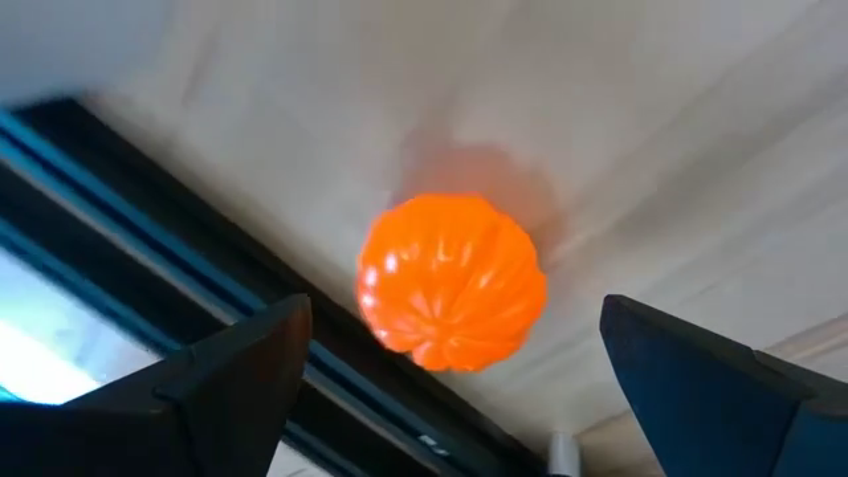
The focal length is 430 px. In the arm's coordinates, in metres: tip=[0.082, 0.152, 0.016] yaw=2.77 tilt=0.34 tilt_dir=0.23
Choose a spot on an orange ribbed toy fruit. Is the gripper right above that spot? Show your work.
Orange ribbed toy fruit: pixel (451, 298)
Where the gripper would land: (467, 317)
Gap right in the image ≈ -0.003 m
Gap up in the image ≈ 0.011 m
Image right, in the arm's axes = (cos(yaw), sin(yaw)) = (cos(2.77), sin(2.77)) = (-0.932, 0.363)
Image up, in the arm's axes = (-sin(yaw), cos(yaw)) = (-0.363, -0.932)
Move = gap right · image right + gap up · image up = -0.003 · (-0.932, 0.363) + 0.011 · (-0.363, -0.932) = (-0.001, -0.011) m
Goal = tip + move = (0.082, 0.152) + (-0.001, -0.011) = (0.081, 0.141) m
Distance to move = √((-0.001)² + (-0.011)²) = 0.011 m
Lined up (within 0.02 m)? 0.011 < 0.02, so yes
